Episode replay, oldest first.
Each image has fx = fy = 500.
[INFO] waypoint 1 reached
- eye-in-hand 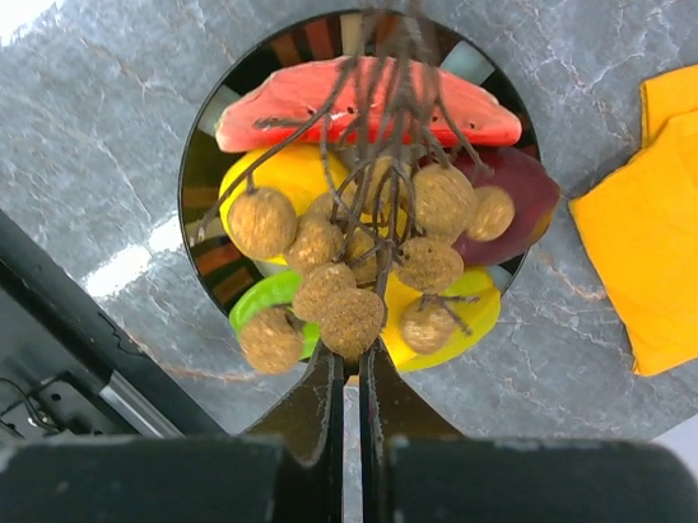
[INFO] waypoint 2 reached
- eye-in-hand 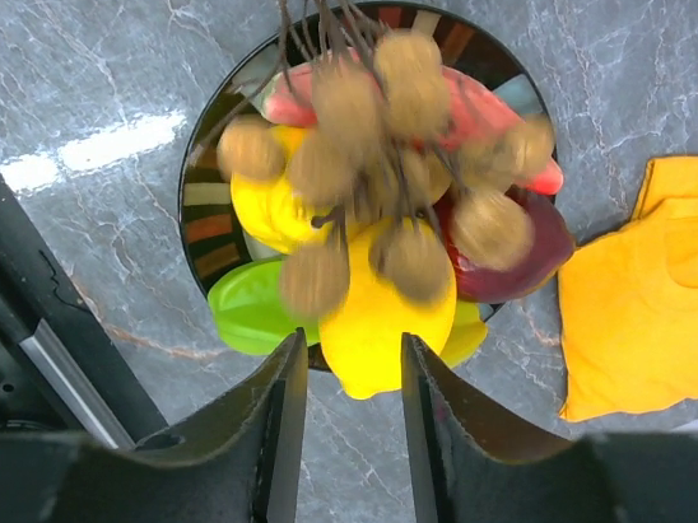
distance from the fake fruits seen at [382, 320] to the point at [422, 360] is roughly 0.098 m
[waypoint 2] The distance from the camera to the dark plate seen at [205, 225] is 0.273 m.
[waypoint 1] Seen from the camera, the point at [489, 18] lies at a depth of 0.299 m.
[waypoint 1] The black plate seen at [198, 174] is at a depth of 0.285 m.
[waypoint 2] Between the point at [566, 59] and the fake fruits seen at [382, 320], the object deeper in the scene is the point at [566, 59].
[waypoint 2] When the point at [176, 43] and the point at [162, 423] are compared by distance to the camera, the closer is the point at [176, 43].
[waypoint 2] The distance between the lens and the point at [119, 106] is 0.261 m.
